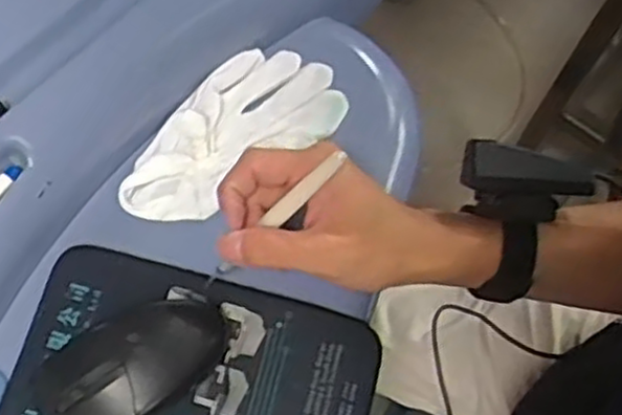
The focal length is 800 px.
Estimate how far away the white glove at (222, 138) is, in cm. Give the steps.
Opposite edges: (120, 206), (329, 66)
Actual span ≈ 15.8 cm
Span in pixels = √((329 - 120)² + (206 - 66)²) = 252 px
Distance = focal length × actual span / span in pixels = 800 × 15.8 / 252 = 50.2 cm
